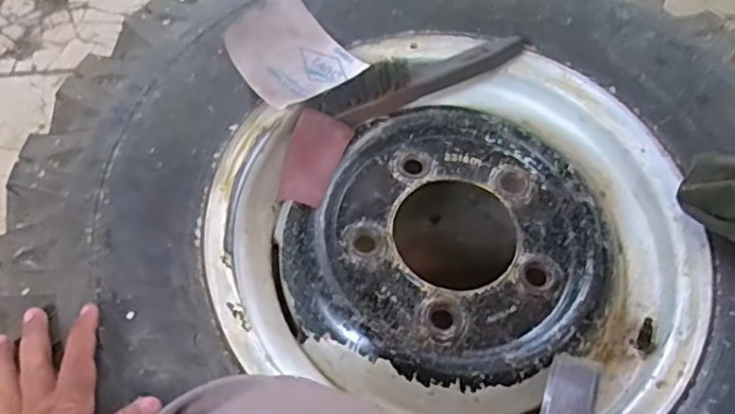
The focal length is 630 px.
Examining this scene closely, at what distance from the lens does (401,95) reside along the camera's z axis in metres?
0.64

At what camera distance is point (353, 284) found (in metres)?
0.55

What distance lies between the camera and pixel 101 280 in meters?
0.48

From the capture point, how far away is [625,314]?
579mm

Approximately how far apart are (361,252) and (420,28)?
0.835 feet

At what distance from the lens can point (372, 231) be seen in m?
0.58

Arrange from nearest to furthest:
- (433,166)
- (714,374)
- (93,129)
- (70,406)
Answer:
(70,406), (714,374), (93,129), (433,166)

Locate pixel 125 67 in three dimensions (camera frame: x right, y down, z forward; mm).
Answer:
(-230, -132, 596)

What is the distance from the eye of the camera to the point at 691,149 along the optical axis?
0.60 metres

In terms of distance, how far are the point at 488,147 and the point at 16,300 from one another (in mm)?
440

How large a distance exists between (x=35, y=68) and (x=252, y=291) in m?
0.53

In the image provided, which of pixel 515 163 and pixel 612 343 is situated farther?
pixel 515 163

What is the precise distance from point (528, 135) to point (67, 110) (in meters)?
0.44

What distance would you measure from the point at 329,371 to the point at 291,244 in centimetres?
11.7

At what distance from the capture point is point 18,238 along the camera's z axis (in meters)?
0.51

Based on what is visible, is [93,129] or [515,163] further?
[515,163]

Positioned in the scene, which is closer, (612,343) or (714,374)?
(714,374)

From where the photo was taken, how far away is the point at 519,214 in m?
0.60

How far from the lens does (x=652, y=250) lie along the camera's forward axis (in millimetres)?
599

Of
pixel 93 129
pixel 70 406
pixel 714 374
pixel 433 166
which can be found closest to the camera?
pixel 70 406

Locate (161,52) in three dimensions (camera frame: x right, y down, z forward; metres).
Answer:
(-0.197, -0.148, 0.601)

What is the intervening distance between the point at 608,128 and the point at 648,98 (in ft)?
0.15

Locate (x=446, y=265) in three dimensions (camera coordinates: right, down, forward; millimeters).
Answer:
(90, 66, 717)
